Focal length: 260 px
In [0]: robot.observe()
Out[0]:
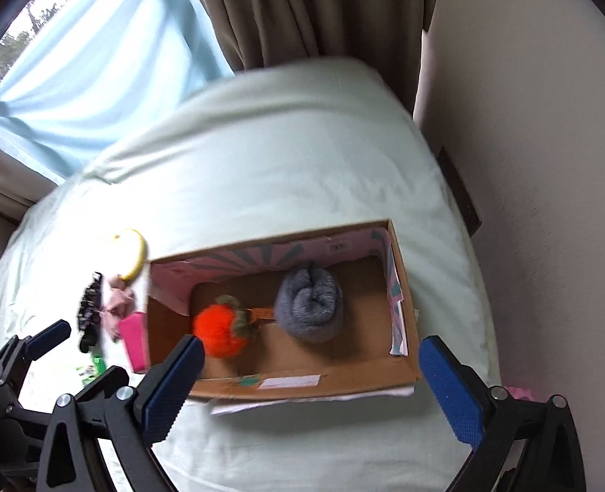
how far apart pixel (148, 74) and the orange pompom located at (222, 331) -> 89.7 cm
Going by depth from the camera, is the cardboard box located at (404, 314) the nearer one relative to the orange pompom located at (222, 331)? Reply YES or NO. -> YES
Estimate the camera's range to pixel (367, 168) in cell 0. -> 39.9 cm
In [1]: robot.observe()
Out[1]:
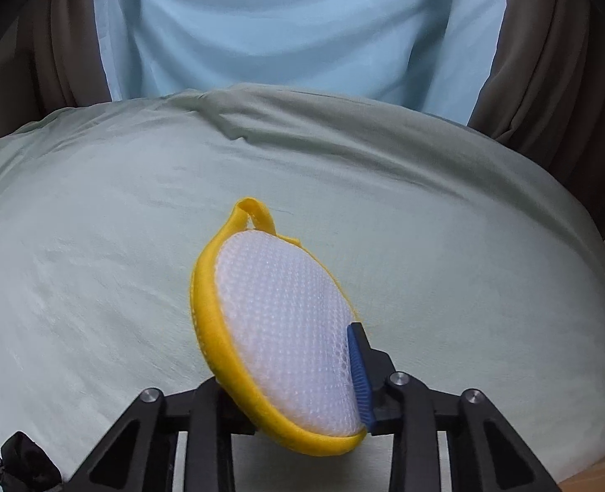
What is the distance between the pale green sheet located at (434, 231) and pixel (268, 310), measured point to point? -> 18.0 cm
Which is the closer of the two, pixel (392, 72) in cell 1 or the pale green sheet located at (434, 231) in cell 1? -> The pale green sheet located at (434, 231) in cell 1
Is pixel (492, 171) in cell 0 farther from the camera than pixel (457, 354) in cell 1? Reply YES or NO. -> YES
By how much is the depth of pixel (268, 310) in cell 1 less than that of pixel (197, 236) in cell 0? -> 34.3 cm
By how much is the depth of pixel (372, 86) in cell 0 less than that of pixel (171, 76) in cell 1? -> 12.2 cm
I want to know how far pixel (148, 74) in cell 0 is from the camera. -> 61.5 cm
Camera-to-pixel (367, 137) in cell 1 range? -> 27.9 cm
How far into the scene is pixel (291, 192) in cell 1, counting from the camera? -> 21.7 cm
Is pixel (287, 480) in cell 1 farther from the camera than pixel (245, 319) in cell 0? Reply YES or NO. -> NO
